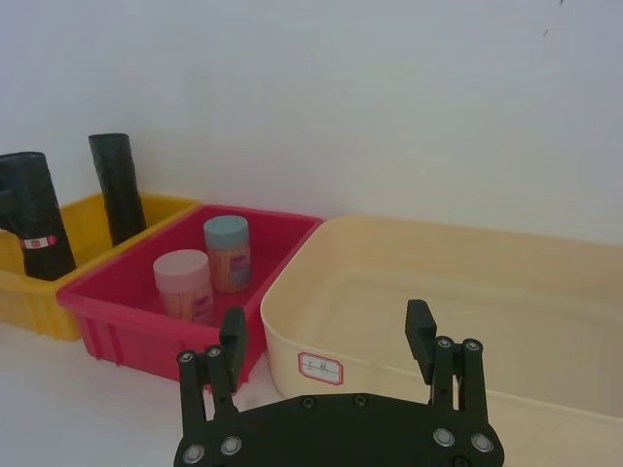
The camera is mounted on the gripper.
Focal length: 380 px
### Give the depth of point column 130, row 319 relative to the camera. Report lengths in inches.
11.9 in.

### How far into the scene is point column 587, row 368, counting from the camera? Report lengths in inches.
13.6 in.

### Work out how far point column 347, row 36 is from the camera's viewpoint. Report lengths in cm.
40.3 cm.

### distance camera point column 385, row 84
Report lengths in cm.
41.1 cm.

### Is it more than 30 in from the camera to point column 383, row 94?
Nope.

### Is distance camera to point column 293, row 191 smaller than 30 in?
Yep.

